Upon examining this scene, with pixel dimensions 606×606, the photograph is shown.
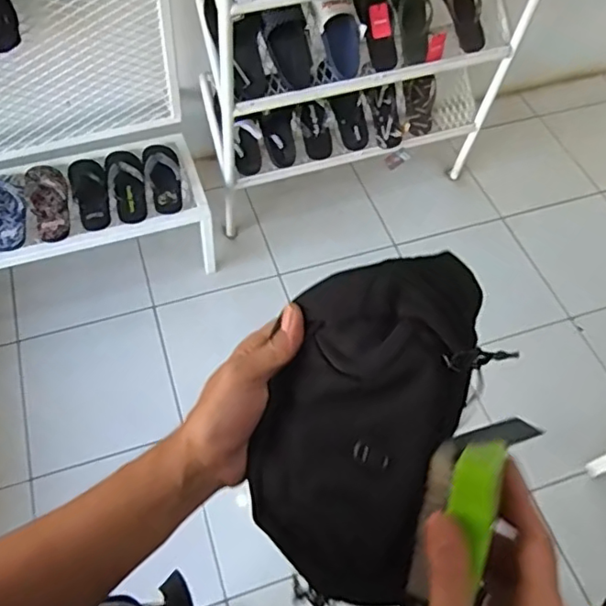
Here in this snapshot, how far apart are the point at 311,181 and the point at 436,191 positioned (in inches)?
18.32

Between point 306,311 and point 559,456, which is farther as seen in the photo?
point 559,456

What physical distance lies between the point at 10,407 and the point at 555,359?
4.932ft

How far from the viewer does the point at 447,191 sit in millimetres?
2049

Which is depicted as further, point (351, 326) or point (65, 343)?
point (65, 343)

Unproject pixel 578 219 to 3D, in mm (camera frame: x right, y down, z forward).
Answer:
(933, -291, 2024)

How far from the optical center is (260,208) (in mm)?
1880

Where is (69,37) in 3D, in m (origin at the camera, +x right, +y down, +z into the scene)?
(-0.577, -0.657, 1.317)

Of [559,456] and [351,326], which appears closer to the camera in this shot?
[351,326]

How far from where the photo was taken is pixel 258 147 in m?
1.621

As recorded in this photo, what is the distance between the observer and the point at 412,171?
200.3 cm

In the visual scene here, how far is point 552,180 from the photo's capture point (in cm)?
206.8

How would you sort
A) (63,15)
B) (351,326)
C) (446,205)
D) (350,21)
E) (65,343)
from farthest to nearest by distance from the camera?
(446,205) > (65,343) > (350,21) > (63,15) > (351,326)

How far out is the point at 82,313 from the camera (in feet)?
5.355

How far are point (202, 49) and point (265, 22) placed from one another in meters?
0.276

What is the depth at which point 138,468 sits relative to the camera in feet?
1.309

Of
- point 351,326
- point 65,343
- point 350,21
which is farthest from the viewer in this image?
point 65,343

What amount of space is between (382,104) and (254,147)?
41.5 centimetres

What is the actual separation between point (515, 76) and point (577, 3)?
1.000 feet

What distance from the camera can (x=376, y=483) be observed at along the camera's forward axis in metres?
0.367

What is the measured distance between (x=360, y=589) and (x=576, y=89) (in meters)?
2.441

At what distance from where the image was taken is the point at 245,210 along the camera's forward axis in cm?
184.1

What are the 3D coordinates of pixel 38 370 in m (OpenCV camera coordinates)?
(-0.751, 0.192, 1.567)
